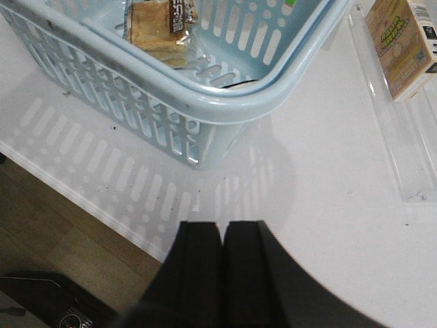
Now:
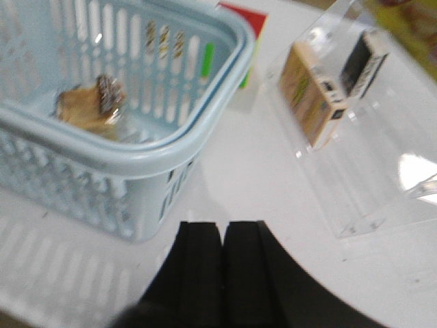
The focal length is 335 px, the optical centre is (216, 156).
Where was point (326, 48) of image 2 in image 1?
out of view
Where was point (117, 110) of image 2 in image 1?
[188, 31]
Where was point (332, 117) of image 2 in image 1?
[427, 71]
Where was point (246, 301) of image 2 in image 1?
on the gripper
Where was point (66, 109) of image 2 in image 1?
[136, 23]
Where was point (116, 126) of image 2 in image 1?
[186, 49]
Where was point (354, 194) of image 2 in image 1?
[430, 159]
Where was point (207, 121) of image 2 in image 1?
[301, 69]
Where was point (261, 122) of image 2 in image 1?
[342, 61]
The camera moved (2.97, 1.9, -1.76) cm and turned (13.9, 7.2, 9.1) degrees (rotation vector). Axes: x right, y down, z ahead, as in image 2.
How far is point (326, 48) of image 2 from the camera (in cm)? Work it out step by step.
In image 1: out of view, so can't triangulate
Depth ≈ 54.0 cm
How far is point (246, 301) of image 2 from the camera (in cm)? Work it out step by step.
In image 1: it moves with the camera, so can't triangulate
Depth ≈ 7.8 cm
